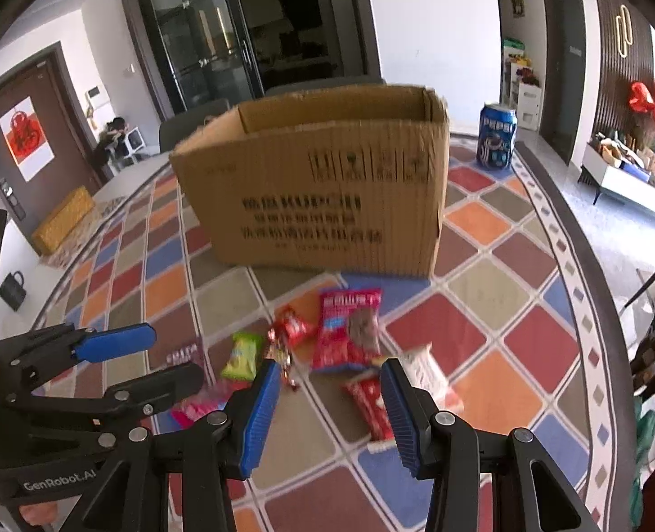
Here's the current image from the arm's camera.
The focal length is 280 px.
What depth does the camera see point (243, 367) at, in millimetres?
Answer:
208 mm
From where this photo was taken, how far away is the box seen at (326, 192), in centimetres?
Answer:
20.2 cm
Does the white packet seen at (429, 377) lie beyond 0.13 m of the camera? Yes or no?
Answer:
Yes
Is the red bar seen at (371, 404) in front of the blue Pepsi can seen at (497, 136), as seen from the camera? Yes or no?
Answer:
Yes
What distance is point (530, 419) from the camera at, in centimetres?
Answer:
14.3 cm
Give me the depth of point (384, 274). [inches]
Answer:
10.4 in
